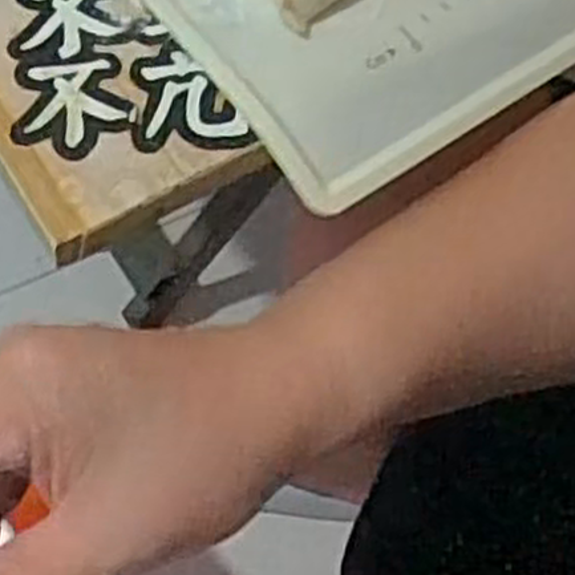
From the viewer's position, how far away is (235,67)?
32.9cm

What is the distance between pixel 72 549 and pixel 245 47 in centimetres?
16.3

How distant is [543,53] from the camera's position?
1.176 ft

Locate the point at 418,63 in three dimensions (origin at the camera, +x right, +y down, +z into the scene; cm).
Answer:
(4.2, -7.3, 34.3)

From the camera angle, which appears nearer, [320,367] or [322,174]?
[320,367]

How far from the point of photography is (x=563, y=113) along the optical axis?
35.5 cm

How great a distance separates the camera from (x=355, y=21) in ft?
1.12

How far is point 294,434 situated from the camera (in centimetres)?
28.4

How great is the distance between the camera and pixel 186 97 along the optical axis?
32.6cm

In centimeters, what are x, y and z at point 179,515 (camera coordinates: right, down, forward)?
(-2.7, 5.7, 27.0)

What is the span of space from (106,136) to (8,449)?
0.11 m

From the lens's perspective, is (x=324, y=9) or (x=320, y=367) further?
(x=324, y=9)

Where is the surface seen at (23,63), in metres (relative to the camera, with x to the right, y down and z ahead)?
(-0.084, -0.071, 0.322)

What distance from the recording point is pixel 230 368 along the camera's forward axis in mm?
281

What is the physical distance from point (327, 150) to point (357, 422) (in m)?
0.08

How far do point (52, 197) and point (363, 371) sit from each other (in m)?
0.10

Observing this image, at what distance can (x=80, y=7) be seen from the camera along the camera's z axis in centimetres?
33.6

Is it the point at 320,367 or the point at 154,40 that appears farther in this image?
the point at 154,40

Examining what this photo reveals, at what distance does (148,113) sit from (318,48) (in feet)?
0.20

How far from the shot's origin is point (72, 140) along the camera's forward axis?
318mm

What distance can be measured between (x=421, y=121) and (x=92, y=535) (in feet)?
0.54
